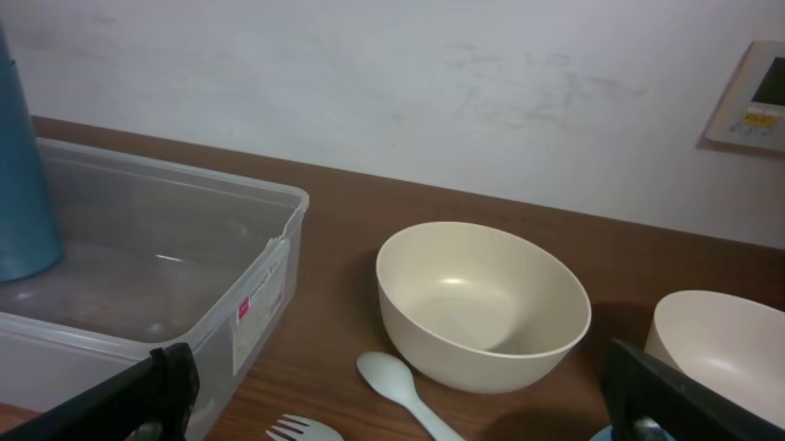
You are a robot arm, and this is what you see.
Tell me which way, left or right, the TCP should go for the container at [176, 270]. Return JSON. -> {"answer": "left"}
Tell me whether the cream bowl at [486, 308] is left or right of the end effector. Return JSON. -> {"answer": "right"}
Fingertips to the blue cup at [31, 249], what's the distance in m? Return JSON. -> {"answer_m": 0.391}
Which one, up or down in the camera frame, makes the tool point straight at the spoon at [385, 373]? Return JSON. -> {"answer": "down"}
